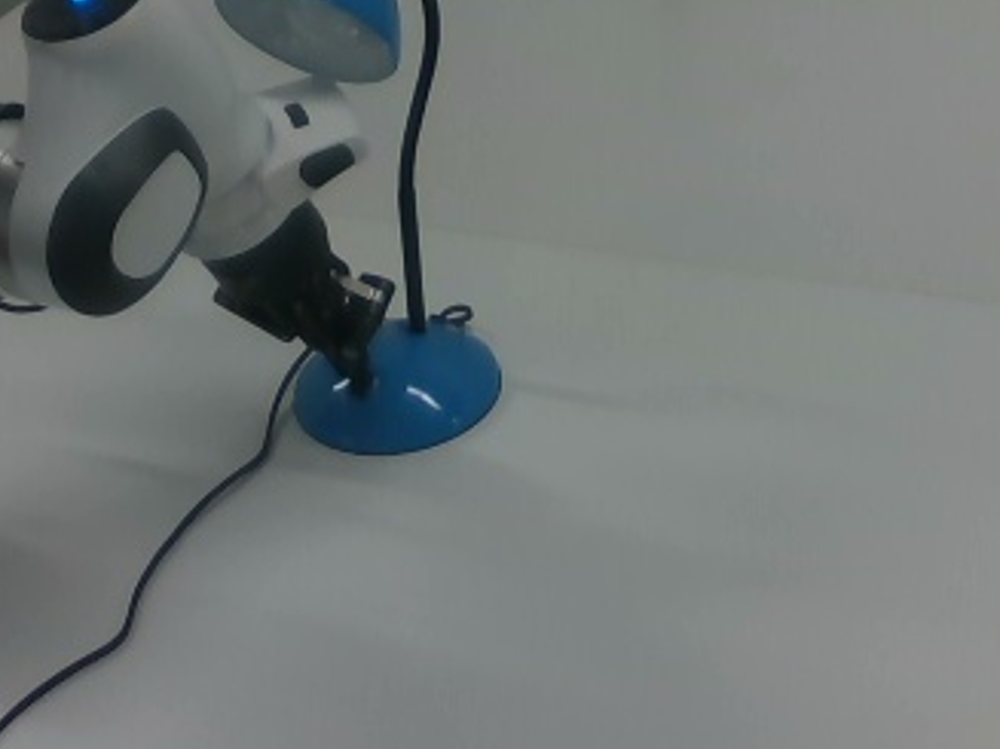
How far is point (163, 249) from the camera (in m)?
0.962
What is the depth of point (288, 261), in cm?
108.3
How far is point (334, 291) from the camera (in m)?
1.116
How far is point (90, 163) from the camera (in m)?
0.933
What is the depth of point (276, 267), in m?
1.082
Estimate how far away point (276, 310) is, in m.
1.146
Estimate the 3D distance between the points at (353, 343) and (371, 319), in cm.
4.6
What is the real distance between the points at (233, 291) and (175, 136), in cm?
16.1
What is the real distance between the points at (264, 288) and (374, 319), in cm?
7.3
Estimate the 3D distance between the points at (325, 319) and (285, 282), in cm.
6.6
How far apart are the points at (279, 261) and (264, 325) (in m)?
0.115
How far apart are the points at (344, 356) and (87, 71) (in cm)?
31.9
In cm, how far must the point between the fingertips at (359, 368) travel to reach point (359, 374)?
1.3
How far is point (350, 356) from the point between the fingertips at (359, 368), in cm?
3.0
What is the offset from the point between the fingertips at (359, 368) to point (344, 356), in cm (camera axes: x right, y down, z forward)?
-0.9, -0.9, -3.0
